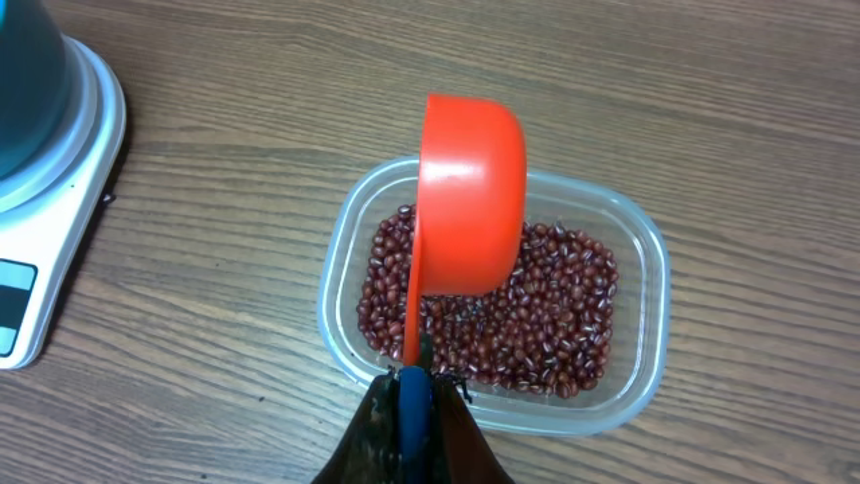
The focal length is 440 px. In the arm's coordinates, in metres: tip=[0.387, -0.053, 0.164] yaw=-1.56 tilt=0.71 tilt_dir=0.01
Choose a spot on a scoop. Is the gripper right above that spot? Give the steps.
Scoop: pixel (470, 210)
Spot straight below the gripper: (428, 378)
Offset right in the image ≈ 0.010 m
Offset up in the image ≈ 0.042 m
Image right, in the arm's axes = (cos(yaw), sin(yaw)) = (cos(-1.56), sin(-1.56)) = (0.011, -1.000)
Image up, in the arm's axes = (-sin(yaw), cos(yaw)) = (1.000, 0.011)
Move = offset right · image right + offset up · image up = 0.010 · (0.011, -1.000) + 0.042 · (1.000, 0.011) = (0.042, -0.010) m
Target = tip + move = (0.387, -0.053) + (0.042, -0.010) = (0.429, -0.063) m
Distance to move = √(0.042² + (-0.010)²) = 0.043 m
Lined up (within 0.02 m)? 0.043 ≥ 0.02, so no
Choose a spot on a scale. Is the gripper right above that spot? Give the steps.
Scale: pixel (51, 188)
Spot straight below the gripper: (428, 378)
Offset right in the image ≈ -0.240 m
Offset up in the image ≈ 0.112 m
Image right, in the arm's axes = (cos(yaw), sin(yaw)) = (cos(-1.56), sin(-1.56)) = (0.011, -1.000)
Image up, in the arm's axes = (-sin(yaw), cos(yaw)) = (1.000, 0.011)
Move = offset right · image right + offset up · image up = -0.240 · (0.011, -1.000) + 0.112 · (1.000, 0.011) = (0.109, 0.241) m
Target = tip + move = (0.387, -0.053) + (0.109, 0.241) = (0.496, 0.188) m
Distance to move = √(0.109² + 0.241²) = 0.265 m
Lined up (within 0.02 m)? 0.265 ≥ 0.02, so no
